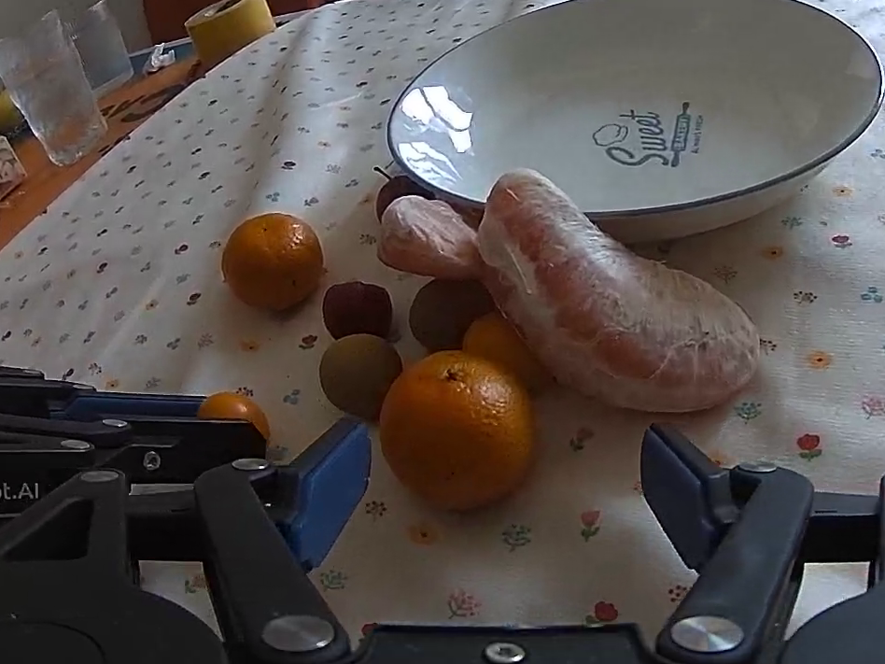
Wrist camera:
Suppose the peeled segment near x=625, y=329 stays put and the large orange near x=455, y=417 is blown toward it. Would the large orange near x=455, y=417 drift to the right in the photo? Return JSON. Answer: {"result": "yes"}
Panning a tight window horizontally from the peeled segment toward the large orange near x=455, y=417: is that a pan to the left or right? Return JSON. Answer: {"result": "left"}
